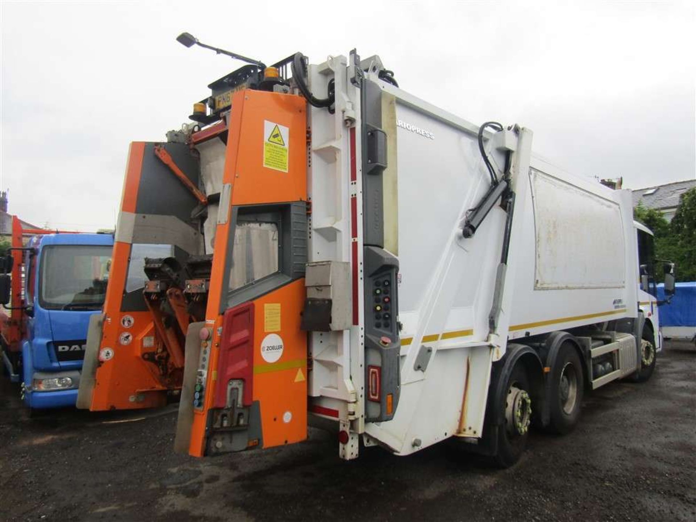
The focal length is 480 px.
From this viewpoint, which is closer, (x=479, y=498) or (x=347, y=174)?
(x=347, y=174)

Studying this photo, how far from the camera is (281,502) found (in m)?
3.52

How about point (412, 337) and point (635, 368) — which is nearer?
point (412, 337)

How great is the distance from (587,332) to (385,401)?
183 inches

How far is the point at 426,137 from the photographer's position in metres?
3.55

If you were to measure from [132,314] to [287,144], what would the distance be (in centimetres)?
228

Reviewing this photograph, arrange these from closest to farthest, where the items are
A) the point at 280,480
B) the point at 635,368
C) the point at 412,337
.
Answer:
1. the point at 412,337
2. the point at 280,480
3. the point at 635,368

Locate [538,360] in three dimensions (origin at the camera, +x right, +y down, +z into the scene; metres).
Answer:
(1.84, 0.96, 4.61)

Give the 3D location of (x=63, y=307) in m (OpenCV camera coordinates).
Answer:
(-3.47, 0.57, 5.82)

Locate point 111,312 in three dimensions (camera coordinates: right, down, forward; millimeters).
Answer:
(-2045, 443, 4113)

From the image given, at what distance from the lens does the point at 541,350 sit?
4.88 metres

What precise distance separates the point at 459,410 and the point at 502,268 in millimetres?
1249

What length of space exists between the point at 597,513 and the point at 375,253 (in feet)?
8.19

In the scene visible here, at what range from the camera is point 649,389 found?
732 centimetres

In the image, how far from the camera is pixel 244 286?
288 cm

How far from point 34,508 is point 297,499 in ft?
6.55

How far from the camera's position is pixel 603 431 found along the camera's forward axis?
5.27 metres

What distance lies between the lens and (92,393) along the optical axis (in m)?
4.04

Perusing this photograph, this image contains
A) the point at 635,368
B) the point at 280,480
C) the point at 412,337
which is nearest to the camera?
the point at 412,337

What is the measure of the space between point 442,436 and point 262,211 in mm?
2143

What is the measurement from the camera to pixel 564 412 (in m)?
5.16

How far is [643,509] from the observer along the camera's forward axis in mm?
3467

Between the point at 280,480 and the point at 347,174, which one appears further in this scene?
the point at 280,480
